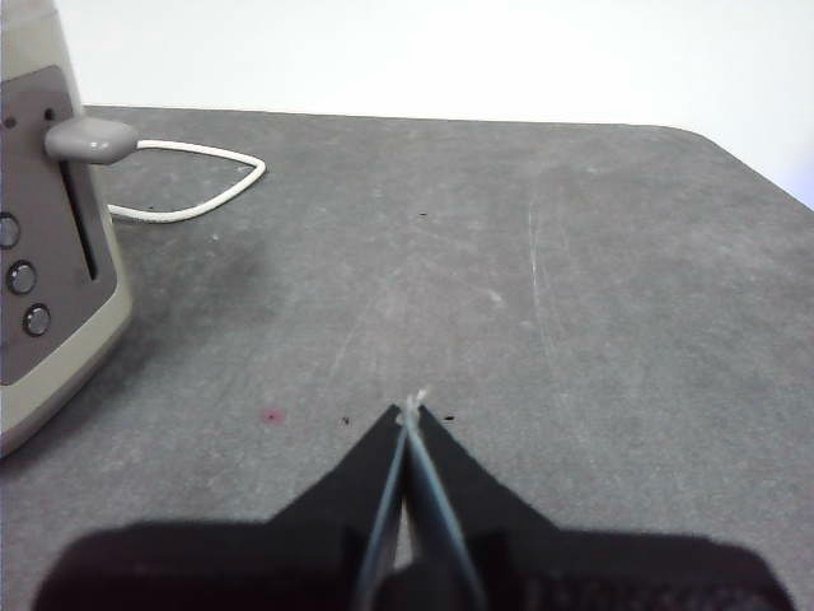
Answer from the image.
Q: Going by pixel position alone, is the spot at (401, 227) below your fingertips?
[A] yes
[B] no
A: B
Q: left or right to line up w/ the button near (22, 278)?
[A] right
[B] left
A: B
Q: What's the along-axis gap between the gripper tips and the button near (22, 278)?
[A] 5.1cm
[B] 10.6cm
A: B
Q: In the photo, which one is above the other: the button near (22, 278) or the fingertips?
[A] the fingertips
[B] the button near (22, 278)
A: B
